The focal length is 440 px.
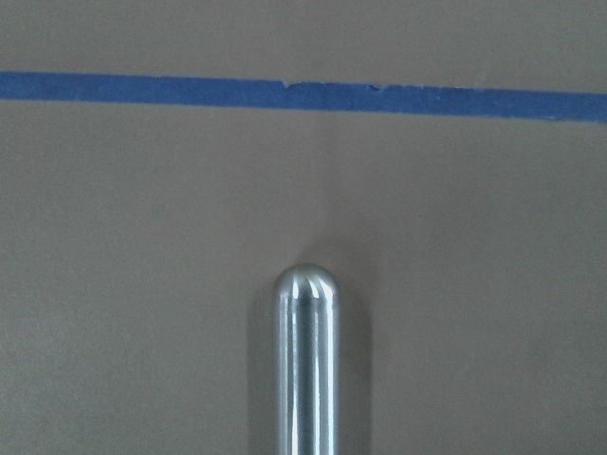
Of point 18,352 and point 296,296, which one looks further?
point 18,352

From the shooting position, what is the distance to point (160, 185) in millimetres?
164

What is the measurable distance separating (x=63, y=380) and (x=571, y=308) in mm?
204

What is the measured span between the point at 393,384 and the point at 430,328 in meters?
0.027

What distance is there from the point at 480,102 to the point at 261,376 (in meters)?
0.133

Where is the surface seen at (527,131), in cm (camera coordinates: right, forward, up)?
(8.1, 15.9, 3.6)

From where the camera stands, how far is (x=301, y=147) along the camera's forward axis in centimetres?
16.1

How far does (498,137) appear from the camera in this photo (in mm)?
160

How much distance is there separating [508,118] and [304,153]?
0.074m

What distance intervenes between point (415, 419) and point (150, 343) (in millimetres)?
111

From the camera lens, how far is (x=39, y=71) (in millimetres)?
158

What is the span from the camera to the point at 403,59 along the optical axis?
0.510 feet

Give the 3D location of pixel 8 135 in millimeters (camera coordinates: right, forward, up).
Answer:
(-109, 162, 35)

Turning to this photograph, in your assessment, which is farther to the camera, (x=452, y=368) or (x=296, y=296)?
(x=452, y=368)

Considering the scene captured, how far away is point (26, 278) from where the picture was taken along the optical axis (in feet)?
0.562

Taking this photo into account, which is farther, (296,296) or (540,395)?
(540,395)

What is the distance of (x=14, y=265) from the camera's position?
6.72 inches

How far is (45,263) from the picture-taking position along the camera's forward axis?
17.0 cm

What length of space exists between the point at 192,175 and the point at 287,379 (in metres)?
0.083

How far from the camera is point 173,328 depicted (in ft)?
0.571

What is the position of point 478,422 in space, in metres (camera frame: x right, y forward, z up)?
(0.071, 0.179, -0.078)
